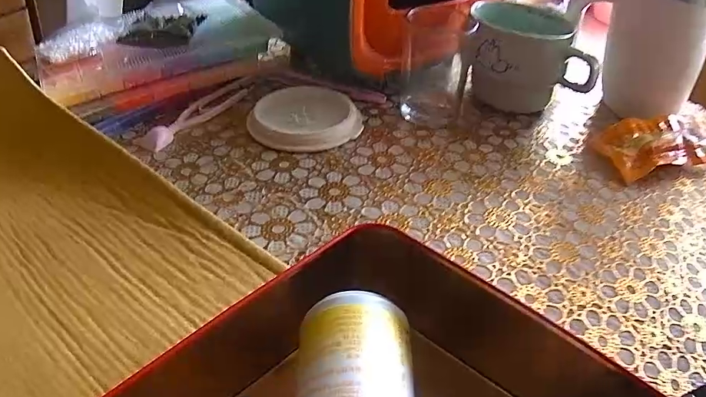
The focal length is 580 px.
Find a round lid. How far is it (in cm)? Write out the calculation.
Pixel: (303, 117)
Edges: (246, 119), (362, 119)
Span in the image = 362 − 246 = 116 px
True span ≈ 8.5 cm
Depth = focal length × true span / span in the image = 580 × 8.5 / 116 = 42.5 cm
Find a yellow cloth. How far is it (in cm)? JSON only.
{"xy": [40, 253], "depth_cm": 31.4}
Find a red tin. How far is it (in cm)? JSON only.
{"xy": [502, 299], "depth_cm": 21.5}
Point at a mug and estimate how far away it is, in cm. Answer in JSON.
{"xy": [516, 57], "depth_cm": 39.8}
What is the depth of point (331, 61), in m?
0.429
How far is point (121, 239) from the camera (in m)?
0.324
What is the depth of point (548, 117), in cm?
44.0
